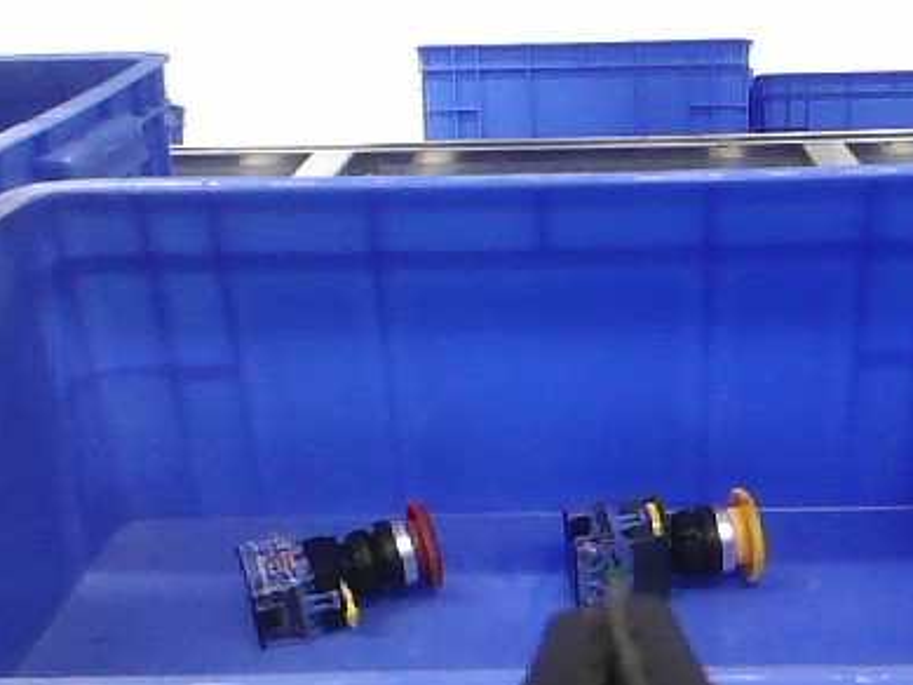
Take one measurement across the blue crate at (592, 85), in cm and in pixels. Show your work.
Real size: about 42.3 cm
Edges: (424, 94), (748, 85)
Apparent size = sqrt((748 - 424)^2 + (94 - 85)^2) = 324 px
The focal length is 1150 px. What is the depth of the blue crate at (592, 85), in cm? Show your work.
Depth = focal length * real size / apparent size = 1150 * 42.3 / 324 = 150.1 cm
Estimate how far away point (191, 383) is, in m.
0.505
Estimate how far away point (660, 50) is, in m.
1.502
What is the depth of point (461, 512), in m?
0.533
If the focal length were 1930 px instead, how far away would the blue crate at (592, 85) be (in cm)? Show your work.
Depth = focal length * real size / apparent size = 1930 * 42.3 / 324 = 252.0 cm
